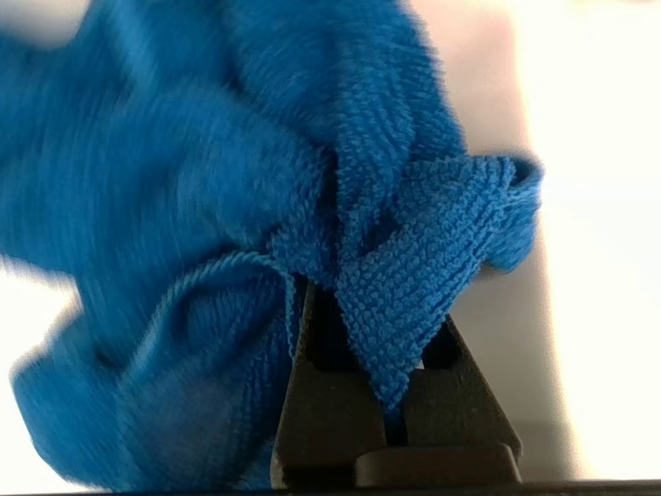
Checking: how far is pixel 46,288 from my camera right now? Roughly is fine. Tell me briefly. Around 178 millimetres.
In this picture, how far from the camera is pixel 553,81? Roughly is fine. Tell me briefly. Approximately 182 millimetres.
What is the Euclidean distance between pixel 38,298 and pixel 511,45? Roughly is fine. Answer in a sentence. I'd say 217 millimetres.
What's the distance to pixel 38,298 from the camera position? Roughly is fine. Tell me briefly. Estimated at 178 millimetres.
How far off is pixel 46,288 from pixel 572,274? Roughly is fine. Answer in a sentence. My estimate is 210 millimetres.
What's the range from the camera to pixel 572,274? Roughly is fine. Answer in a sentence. It's about 173 millimetres away.
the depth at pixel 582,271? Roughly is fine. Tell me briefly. Looks like 174 millimetres.
